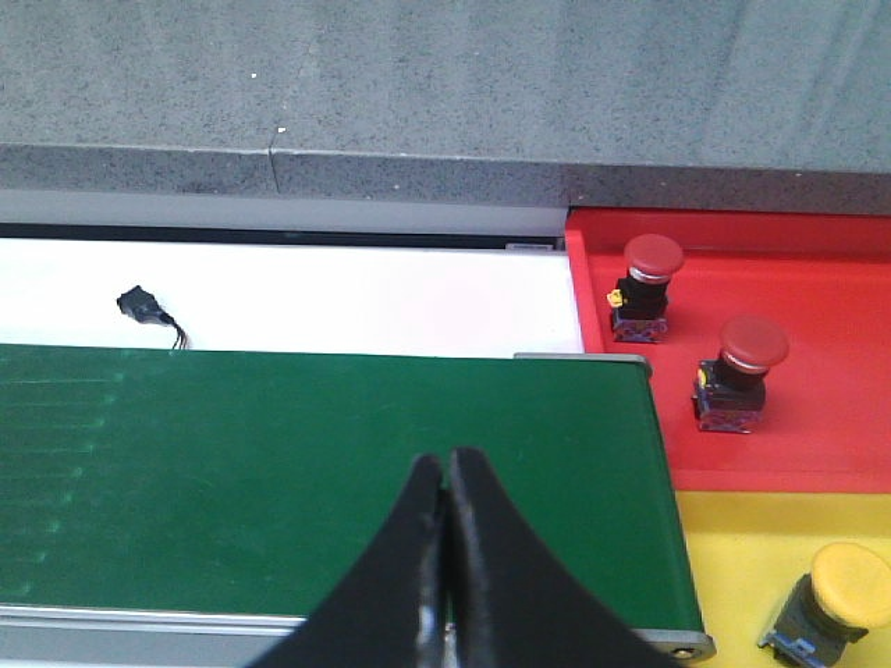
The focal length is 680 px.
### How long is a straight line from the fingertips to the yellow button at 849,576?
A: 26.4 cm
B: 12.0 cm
A

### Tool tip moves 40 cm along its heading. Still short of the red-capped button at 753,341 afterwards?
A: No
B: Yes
A

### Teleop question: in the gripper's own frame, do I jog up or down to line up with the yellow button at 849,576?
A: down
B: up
A

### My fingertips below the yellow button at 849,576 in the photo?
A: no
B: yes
A

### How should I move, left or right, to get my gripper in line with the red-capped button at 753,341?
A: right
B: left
A

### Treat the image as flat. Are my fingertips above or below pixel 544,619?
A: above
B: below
A

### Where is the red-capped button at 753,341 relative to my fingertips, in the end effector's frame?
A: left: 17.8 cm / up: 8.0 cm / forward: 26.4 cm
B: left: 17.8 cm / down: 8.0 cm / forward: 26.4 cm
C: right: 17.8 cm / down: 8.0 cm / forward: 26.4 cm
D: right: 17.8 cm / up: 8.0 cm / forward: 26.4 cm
C

